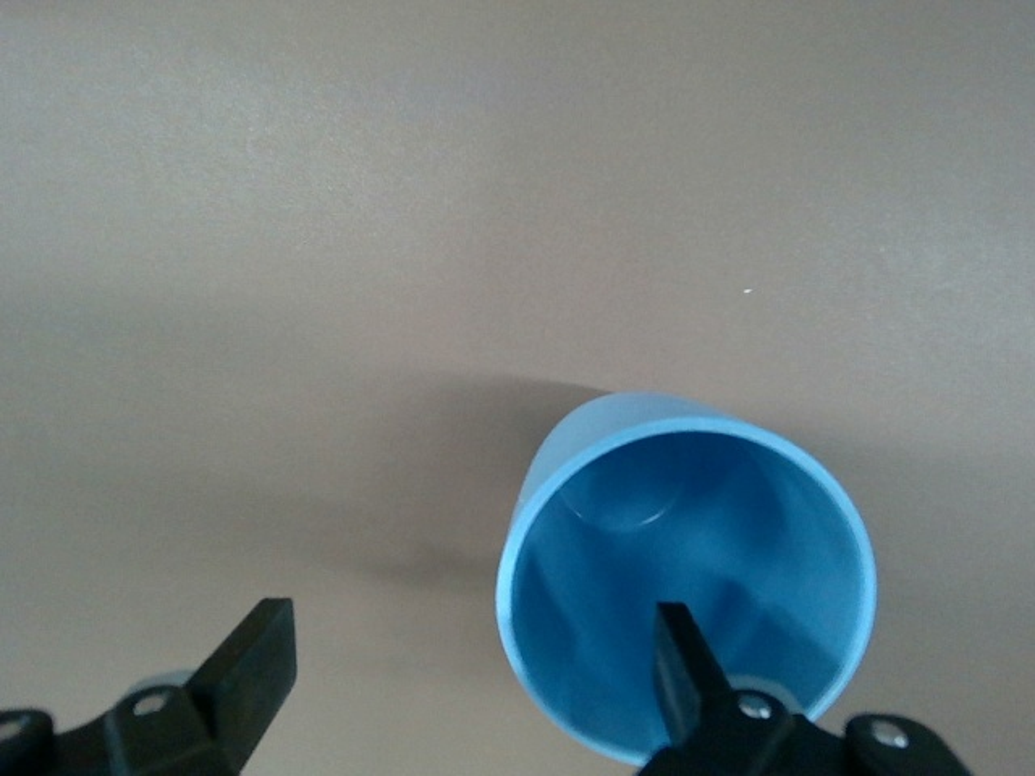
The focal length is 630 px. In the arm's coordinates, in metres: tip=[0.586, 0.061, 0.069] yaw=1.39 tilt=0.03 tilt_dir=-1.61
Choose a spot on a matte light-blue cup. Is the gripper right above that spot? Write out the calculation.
Matte light-blue cup: at (655, 500)
Going straight down, the gripper lands at: (496, 524)
Error right in the picture: about 0.060 m
Error up in the picture: about 0.009 m
Picture right, in the arm's axes = (cos(yaw), sin(yaw)) = (cos(1.39), sin(1.39)) = (0.180, 0.984)
Picture up, in the arm's axes = (-sin(yaw), cos(yaw)) = (-0.984, 0.180)
Move = error right * picture right + error up * picture up = 0.060 * (0.180, 0.984) + 0.009 * (-0.984, 0.180) = (0.002, 0.061) m
Target = tip + move = (0.586, 0.061) + (0.002, 0.061) = (0.588, 0.122) m
Length of the move = sqrt(0.002^2 + 0.061^2) = 0.061 m
Lined up (within 0.02 m)? 0.061 >= 0.02, so no
